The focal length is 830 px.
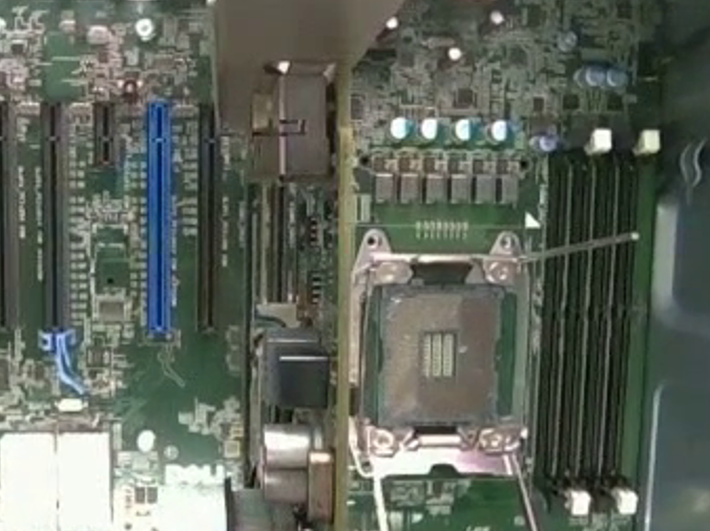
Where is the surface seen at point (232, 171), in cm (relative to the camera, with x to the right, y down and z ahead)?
(-4.9, -3.8, 33.1)

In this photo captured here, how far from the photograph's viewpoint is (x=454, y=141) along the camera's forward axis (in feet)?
1.15

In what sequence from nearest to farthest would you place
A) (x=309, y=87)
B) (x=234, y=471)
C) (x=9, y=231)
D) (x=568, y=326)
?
(x=309, y=87) → (x=9, y=231) → (x=234, y=471) → (x=568, y=326)

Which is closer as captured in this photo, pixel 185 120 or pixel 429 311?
pixel 185 120

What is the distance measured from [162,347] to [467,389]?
0.419ft

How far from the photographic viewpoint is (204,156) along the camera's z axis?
324mm

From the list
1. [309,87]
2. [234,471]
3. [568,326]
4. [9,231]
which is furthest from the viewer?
[568,326]

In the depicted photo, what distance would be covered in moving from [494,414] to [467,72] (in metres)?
0.14

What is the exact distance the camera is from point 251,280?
333 mm

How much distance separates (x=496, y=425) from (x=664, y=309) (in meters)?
0.08

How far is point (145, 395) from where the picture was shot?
0.33m

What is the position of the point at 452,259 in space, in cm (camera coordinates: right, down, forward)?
(3.8, -0.2, 34.7)

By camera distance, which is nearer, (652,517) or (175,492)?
(175,492)

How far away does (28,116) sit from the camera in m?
0.32

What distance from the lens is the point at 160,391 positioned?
0.33 m

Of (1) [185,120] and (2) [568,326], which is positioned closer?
(1) [185,120]

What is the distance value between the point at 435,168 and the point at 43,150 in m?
0.16

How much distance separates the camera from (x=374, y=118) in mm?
343

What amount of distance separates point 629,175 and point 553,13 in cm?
7.3

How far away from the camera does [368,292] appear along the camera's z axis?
13.45 inches

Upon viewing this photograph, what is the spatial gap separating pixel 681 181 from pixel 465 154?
0.09 m

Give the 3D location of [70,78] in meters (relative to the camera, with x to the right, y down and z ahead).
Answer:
(-0.112, -0.074, 0.318)

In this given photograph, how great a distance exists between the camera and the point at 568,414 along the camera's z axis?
361 mm
